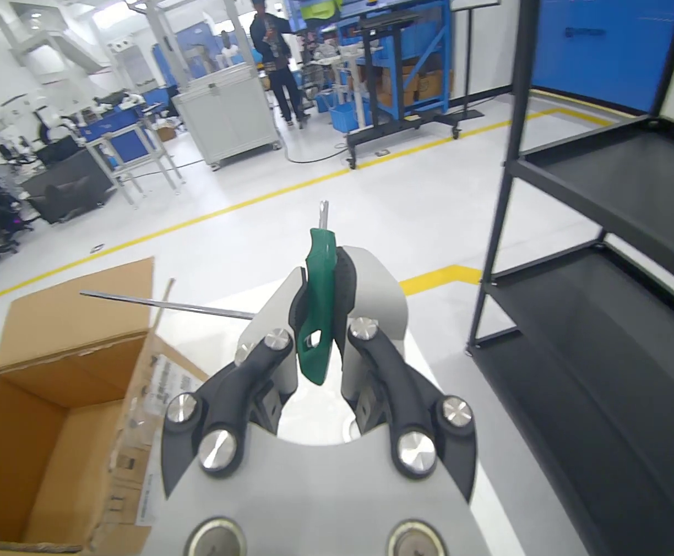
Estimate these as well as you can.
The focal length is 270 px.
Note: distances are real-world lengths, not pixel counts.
Prompt: The point at 384,33 is how far from the point at 562,235? Round it.
Response: 191 cm

Prompt: Find the depth of the point at 477,272. Round it.
Response: 124 cm

Prompt: Camera distance of the point at 62,218? Round it.
Response: 290 cm

Prompt: Any idea how far the point at 338,220 is from the point at 553,74? Round it.
Response: 250 cm

Prompt: How far is the point at 355,445 from the point at 62,218? Round it.
Response: 446 cm

Prompt: Which is at less depth: the point at 338,220 or the point at 355,445?
Response: the point at 355,445

Prompt: Are the camera and the point at 562,235 separated by more than 200 cm? (Y/N)
Response: N

